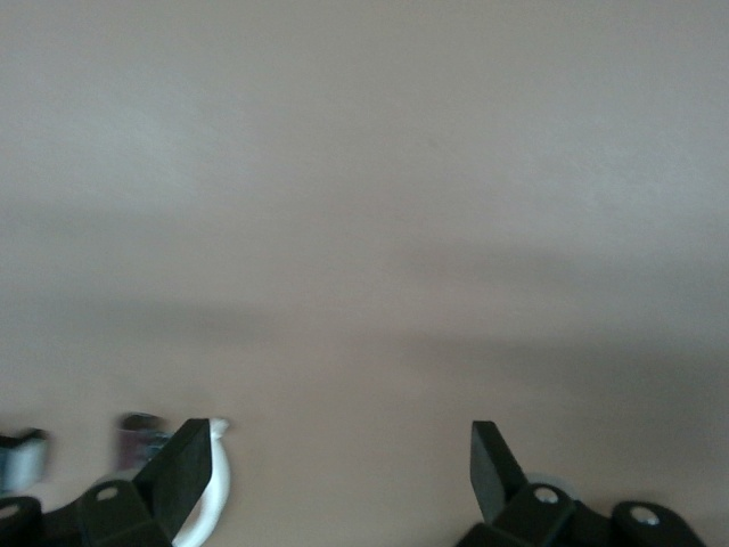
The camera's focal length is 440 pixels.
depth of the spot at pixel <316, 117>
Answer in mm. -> 358 millimeters
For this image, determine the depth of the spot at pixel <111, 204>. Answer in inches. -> 14.5 inches
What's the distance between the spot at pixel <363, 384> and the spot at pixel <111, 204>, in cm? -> 26.6 centimeters
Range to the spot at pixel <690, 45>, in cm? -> 35.1 centimeters
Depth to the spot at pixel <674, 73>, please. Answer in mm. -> 355 millimeters
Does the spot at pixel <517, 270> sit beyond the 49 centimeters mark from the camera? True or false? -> False
